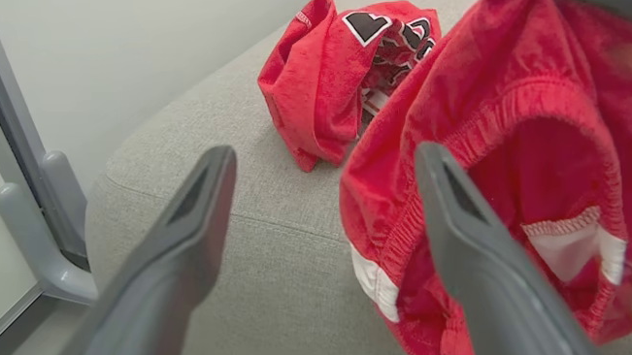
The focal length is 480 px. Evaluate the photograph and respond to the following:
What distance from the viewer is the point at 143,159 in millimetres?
474

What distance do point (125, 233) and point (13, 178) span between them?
0.328m

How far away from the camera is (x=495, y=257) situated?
0.234ft

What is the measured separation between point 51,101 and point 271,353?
0.515 m

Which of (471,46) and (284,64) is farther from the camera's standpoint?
(284,64)

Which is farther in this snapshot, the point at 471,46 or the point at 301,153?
the point at 301,153

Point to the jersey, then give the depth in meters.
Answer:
[339,71], 0.357 meters

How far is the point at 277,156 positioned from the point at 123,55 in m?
0.515

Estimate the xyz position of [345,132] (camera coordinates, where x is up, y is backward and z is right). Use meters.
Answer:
(0.036, -0.369, 0.024)

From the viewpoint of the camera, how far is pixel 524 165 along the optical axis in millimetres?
190

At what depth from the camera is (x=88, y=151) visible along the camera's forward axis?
0.780 meters

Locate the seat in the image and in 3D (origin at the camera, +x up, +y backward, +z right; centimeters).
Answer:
(261, 275), at (-7.6, -38.8, -4.2)

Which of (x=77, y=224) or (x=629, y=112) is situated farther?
(x=77, y=224)

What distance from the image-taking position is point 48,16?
2.172 feet

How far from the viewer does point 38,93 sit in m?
0.676

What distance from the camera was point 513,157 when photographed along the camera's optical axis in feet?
0.632

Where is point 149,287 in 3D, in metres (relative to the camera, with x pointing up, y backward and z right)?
(-0.016, -0.075, -0.025)

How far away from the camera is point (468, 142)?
18.7 cm

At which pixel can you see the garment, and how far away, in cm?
(543,177), 18.9 cm

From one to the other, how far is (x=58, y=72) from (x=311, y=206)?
523 mm
